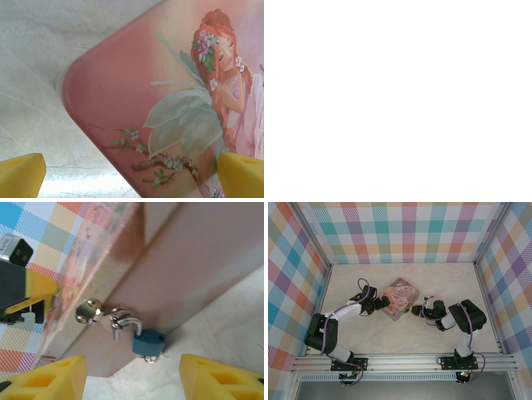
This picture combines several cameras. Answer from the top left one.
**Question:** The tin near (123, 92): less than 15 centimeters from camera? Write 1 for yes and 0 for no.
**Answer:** 1

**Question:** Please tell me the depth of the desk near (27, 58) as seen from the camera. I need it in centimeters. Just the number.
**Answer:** 11.8

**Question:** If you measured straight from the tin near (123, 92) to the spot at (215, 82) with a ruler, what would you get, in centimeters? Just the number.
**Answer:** 4.9

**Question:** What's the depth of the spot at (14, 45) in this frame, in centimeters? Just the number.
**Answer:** 11.3

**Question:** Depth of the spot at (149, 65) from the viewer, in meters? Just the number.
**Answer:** 0.073

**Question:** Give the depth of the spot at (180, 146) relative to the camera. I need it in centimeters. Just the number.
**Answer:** 8.0

